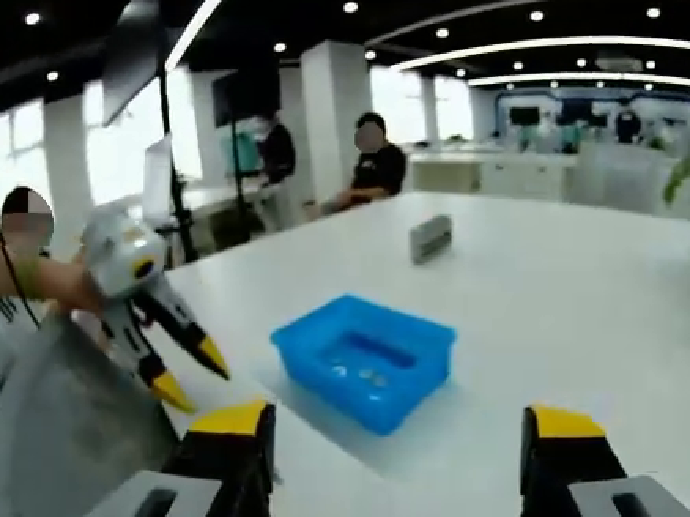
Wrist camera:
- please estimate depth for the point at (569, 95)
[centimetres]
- about 392.7 cm
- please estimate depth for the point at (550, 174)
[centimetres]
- about 215.6 cm
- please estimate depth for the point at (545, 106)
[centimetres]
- about 426.5 cm
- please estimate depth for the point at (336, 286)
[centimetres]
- about 59.2 cm
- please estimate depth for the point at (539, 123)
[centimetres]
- about 435.5 cm
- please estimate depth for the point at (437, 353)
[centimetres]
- about 28.3 cm
